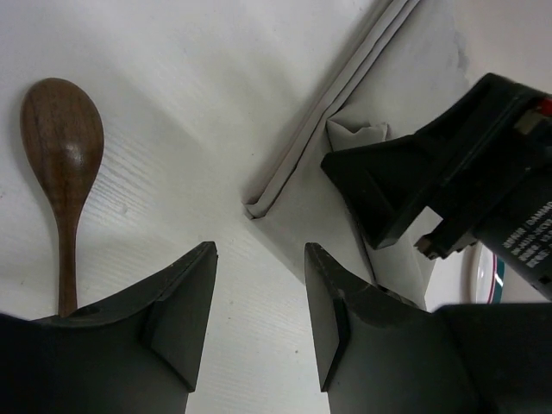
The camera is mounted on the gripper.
[request] Check whether the camera can see a dark wooden spoon. Write 1 for yes and 0 for no.
[reply] 1
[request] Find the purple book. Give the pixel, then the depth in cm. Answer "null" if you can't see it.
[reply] null
[request] Quick sanity check: the spot at pixel (x=456, y=47) more than 70 cm out from the camera? Write 1 for yes and 0 for no.
[reply] 0
